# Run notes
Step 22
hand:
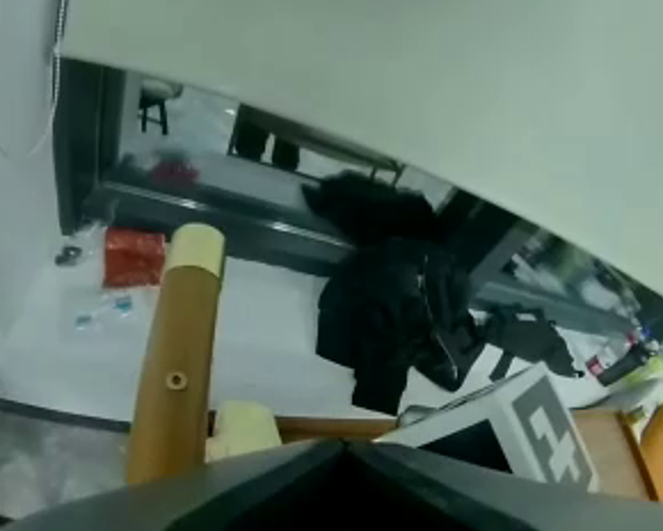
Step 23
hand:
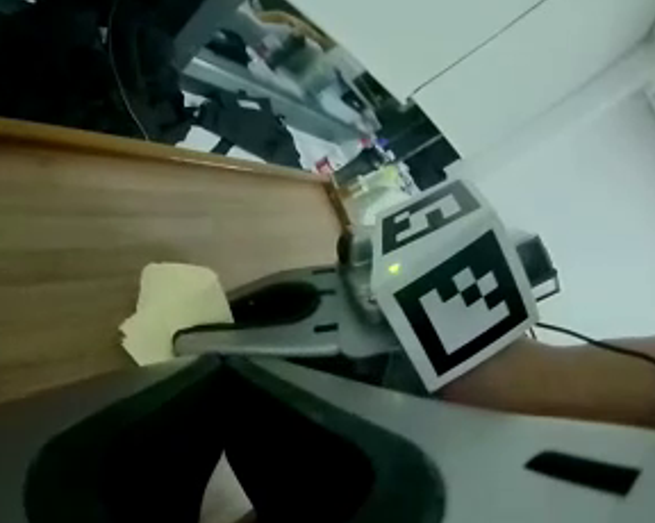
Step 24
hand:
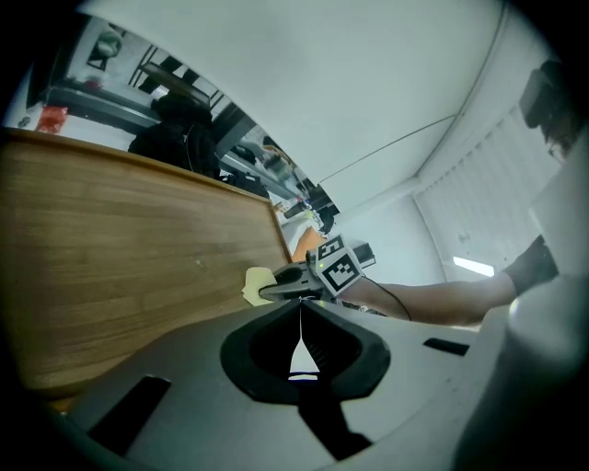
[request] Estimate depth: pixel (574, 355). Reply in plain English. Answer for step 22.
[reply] Approximately 105.4 cm.
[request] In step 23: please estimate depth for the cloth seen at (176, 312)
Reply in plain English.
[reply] The depth is 19.3 cm.
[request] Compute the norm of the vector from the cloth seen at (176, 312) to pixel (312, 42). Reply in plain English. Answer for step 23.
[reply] Around 147.7 cm, point to point.
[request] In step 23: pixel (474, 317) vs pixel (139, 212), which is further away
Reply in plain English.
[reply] The farther one is pixel (139, 212).
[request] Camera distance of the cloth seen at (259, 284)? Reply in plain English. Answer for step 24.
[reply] Its depth is about 25.4 cm.
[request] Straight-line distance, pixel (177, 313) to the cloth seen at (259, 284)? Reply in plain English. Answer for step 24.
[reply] Straight line: 14.7 cm.
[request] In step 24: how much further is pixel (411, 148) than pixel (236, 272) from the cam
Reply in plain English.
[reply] That's about 87.2 cm.
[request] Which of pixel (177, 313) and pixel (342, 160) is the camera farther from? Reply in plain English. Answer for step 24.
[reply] Pixel (342, 160) lies farther out.
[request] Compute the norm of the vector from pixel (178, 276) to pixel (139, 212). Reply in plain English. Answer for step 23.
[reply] ~5.9 cm
